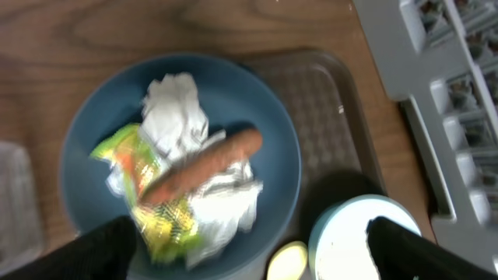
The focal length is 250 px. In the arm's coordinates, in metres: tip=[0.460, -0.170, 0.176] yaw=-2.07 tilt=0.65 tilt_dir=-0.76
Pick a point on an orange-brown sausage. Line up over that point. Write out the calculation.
Orange-brown sausage: pixel (203, 165)
Going straight down, the gripper lands at: (219, 201)
Gap right in the picture ≈ -0.015 m
Gap up in the picture ≈ 0.033 m
Picture right, in the arm's axes = (cos(yaw), sin(yaw)) = (cos(-2.07), sin(-2.07)) = (-0.479, -0.878)
Picture up, in the arm's axes = (-sin(yaw), cos(yaw)) = (0.878, -0.479)
Move = gap right × picture right + gap up × picture up = -0.015 × (-0.479, -0.878) + 0.033 × (0.878, -0.479) = (0.036, -0.003) m
Goal = tip + move = (0.460, -0.170) + (0.036, -0.003) = (0.496, -0.173) m
Length of the move = √(0.036² + (-0.003)²) = 0.036 m
Lined up to begin with (within 0.02 m)? 0.036 ≥ 0.02, so no
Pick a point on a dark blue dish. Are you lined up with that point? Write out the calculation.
Dark blue dish: pixel (268, 117)
Going straight down, the gripper lands at: (219, 201)
Gap right in the picture ≈ 0.045 m
Gap up in the picture ≈ 0.080 m
Picture right, in the arm's axes = (cos(yaw), sin(yaw)) = (cos(-2.07), sin(-2.07)) = (-0.479, -0.878)
Picture up, in the arm's axes = (-sin(yaw), cos(yaw)) = (0.878, -0.479)
Move = gap right × picture right + gap up × picture up = 0.045 × (-0.479, -0.878) + 0.080 × (0.878, -0.479) = (0.049, -0.078) m
Goal = tip + move = (0.460, -0.170) + (0.049, -0.078) = (0.509, -0.248) m
Length of the move = √(0.049² + (-0.078)²) = 0.092 m
Lined up (within 0.02 m)? 0.092 ≥ 0.02, so no
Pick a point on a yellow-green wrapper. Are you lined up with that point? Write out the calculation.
Yellow-green wrapper: pixel (156, 226)
Going straight down, the gripper lands at: (219, 201)
Gap right in the picture ≈ -0.055 m
Gap up in the picture ≈ -0.022 m
Picture right, in the arm's axes = (cos(yaw), sin(yaw)) = (cos(-2.07), sin(-2.07)) = (-0.479, -0.878)
Picture up, in the arm's axes = (-sin(yaw), cos(yaw)) = (0.878, -0.479)
Move = gap right × picture right + gap up × picture up = -0.055 × (-0.479, -0.878) + (-0.022) × (0.878, -0.479) = (0.007, 0.059) m
Goal = tip + move = (0.460, -0.170) + (0.007, 0.059) = (0.467, -0.111) m
Length of the move = √(0.007² + 0.059²) = 0.059 m
Lined up (within 0.02 m)? 0.059 ≥ 0.02, so no
